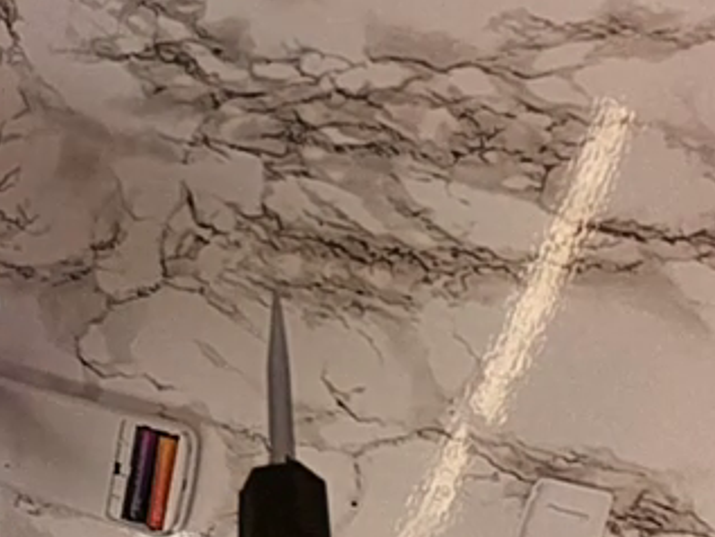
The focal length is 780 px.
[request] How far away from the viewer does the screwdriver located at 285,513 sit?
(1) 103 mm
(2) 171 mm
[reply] 1
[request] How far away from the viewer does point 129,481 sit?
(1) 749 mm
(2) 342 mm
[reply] 2
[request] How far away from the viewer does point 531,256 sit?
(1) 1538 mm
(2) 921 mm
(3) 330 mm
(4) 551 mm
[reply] 3
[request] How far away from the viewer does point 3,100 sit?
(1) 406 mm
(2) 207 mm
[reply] 1
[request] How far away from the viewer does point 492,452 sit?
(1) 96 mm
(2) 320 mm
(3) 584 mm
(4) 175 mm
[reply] 2
